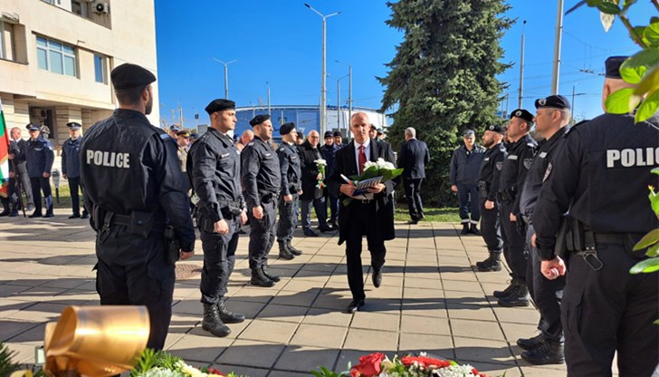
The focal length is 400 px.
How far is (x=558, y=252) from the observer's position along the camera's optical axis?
2.46 m

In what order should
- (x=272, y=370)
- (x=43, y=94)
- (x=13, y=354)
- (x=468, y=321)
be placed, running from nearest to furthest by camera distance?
1. (x=13, y=354)
2. (x=272, y=370)
3. (x=468, y=321)
4. (x=43, y=94)

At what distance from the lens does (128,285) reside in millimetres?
2496

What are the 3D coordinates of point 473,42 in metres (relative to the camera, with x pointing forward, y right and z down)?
(14.12, 5.06, -5.13)

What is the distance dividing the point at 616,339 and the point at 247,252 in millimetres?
5689

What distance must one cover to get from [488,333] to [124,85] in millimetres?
3739

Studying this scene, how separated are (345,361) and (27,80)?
24.5 metres

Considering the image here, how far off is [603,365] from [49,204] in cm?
1214

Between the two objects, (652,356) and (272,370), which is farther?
(272,370)

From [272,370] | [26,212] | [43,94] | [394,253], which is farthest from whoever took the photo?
[43,94]

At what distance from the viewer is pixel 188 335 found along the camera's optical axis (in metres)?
3.76

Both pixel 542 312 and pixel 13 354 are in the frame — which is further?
pixel 542 312

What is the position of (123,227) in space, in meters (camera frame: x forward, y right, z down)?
(2.51, -1.29, 0.25)

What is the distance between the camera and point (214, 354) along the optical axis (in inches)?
133

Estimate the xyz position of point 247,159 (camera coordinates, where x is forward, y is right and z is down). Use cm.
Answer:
(518, -105, -37)

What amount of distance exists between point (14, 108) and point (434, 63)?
20930 millimetres

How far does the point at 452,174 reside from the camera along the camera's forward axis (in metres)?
8.85

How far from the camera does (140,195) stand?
2.48 meters

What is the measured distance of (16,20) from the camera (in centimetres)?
2034

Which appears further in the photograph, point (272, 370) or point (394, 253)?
point (394, 253)

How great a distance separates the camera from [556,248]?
2.47 meters

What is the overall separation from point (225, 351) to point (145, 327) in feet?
9.58

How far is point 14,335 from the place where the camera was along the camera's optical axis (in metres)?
3.69
